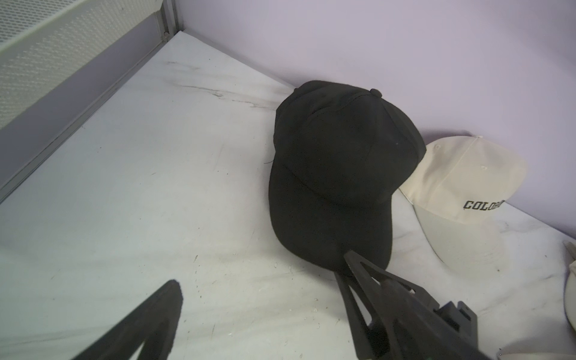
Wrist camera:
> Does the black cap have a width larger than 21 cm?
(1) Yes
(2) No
(2) No
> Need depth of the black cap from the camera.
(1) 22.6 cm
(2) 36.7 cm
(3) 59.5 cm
(1) 22.6 cm
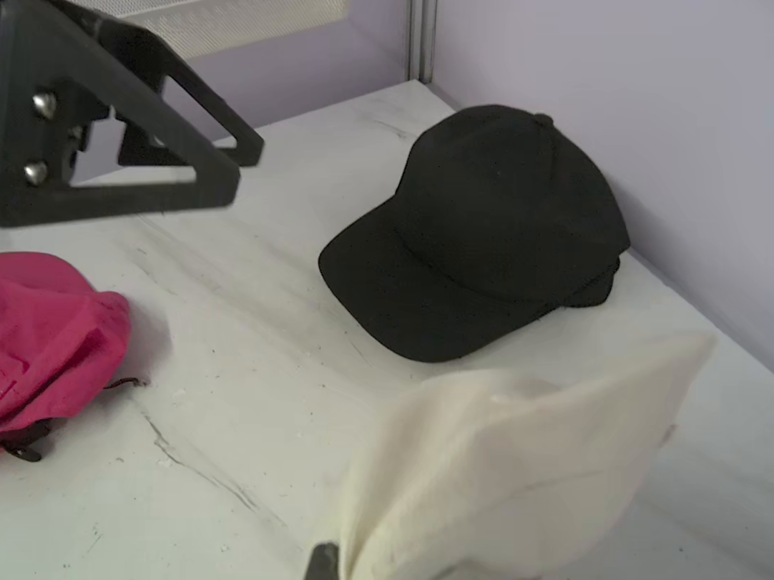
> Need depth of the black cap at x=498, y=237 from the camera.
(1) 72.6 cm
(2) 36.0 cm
(2) 36.0 cm
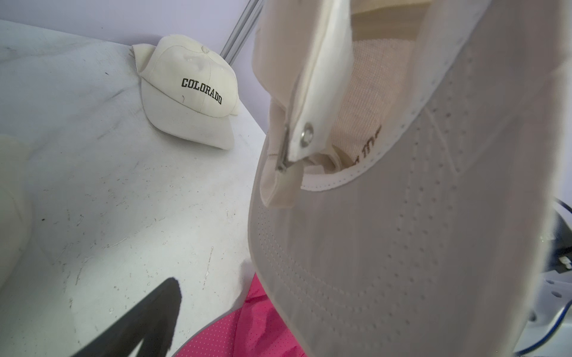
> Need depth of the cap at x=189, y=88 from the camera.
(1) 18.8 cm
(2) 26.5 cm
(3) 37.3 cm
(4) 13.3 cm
(3) 37.3 cm
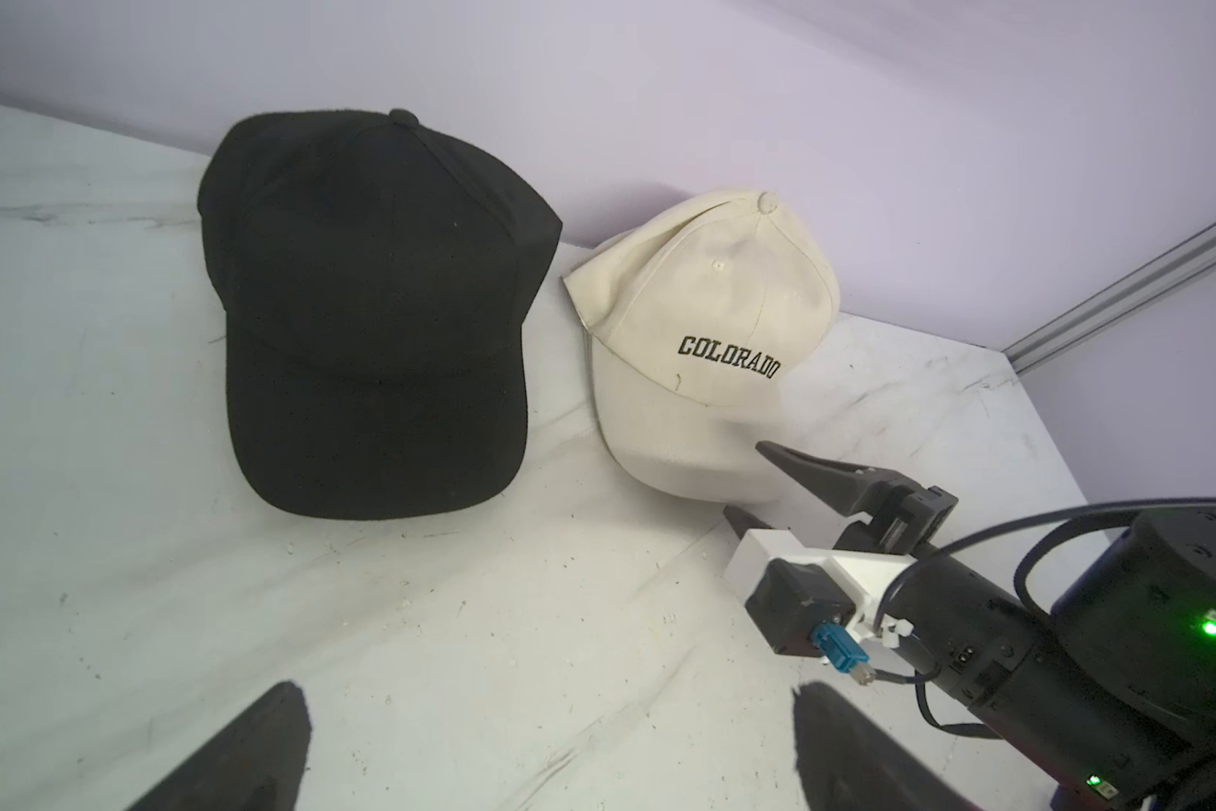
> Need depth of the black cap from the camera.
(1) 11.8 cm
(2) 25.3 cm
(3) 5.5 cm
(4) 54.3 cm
(2) 25.3 cm
